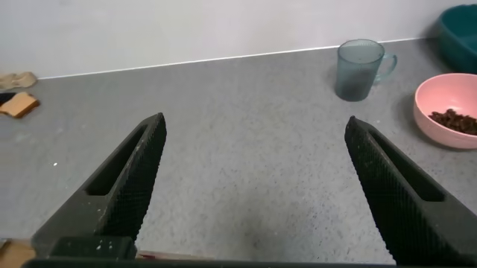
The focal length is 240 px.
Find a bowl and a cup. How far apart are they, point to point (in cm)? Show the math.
Bowl: at (445, 104), depth ≈ 45.8 cm
Cup: at (361, 68), depth ≈ 45.9 cm
Offset in the image plane ≈ 17.7 cm
Depth offset = 45.9 - 45.8 = 0.1 cm
Total distance = sqrt(offset in the image plane^2 + depth offset^2) = sqrt(17.7^2 + 0.1^2) = 17.7 cm
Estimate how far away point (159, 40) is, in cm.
72.3
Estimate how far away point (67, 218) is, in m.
0.067
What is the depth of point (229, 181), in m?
0.475
